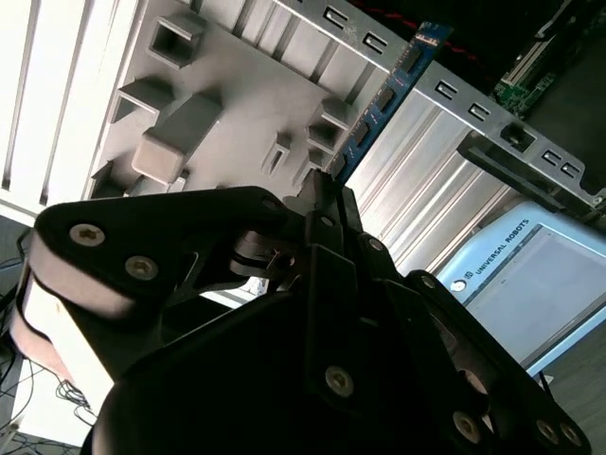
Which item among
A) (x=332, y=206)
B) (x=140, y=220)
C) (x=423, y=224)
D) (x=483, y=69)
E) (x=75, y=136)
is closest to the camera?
(x=140, y=220)

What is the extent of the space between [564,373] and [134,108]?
7.587ft

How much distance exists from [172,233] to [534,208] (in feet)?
1.300

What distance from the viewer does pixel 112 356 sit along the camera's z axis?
68mm

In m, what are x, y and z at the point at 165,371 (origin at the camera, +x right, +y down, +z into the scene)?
(-0.022, 0.024, 0.061)

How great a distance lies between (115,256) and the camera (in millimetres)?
75

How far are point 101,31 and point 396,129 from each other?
28.4 centimetres

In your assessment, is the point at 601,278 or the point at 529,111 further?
the point at 601,278

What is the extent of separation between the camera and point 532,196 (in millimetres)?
257

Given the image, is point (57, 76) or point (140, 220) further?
point (57, 76)

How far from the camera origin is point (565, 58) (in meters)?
0.323

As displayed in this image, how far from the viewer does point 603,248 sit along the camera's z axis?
41.1cm

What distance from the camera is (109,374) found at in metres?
0.065

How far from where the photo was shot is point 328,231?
120mm

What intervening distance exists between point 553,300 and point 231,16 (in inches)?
19.12

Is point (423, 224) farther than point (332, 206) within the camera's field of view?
Yes

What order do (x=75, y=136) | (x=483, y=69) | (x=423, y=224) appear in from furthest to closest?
(x=423, y=224)
(x=75, y=136)
(x=483, y=69)

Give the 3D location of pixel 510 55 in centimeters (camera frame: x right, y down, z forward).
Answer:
(14.8, -12.0, 26.4)

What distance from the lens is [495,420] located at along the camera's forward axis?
91mm

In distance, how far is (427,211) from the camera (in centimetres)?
42.3

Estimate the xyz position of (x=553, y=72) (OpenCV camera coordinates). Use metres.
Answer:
(0.223, -0.135, 0.329)

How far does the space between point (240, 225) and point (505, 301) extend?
0.449m

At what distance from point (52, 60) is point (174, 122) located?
17.2cm
